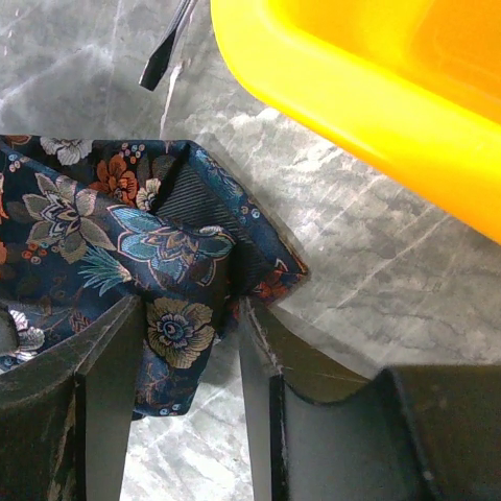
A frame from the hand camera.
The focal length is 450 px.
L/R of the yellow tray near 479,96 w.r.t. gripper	right
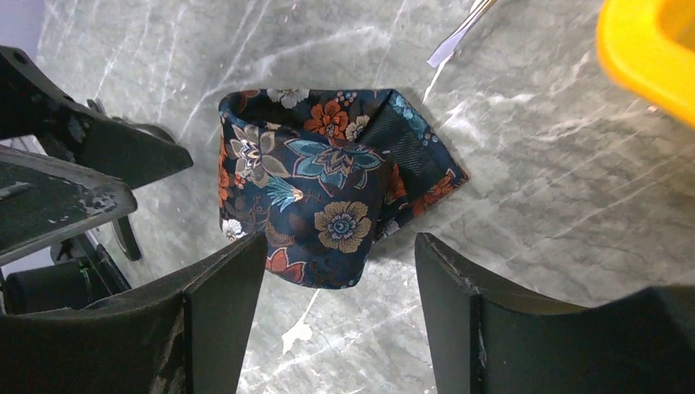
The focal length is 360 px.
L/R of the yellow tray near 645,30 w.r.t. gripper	right
